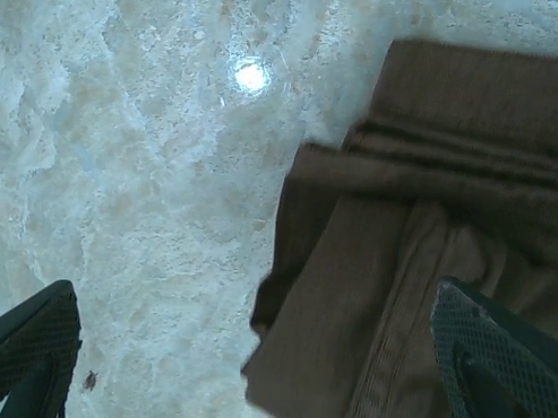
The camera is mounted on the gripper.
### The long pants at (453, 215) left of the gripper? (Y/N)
N

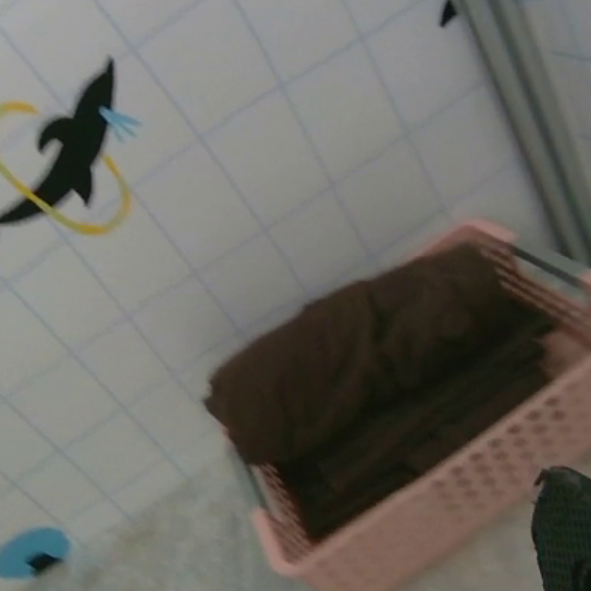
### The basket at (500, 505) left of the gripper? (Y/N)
N

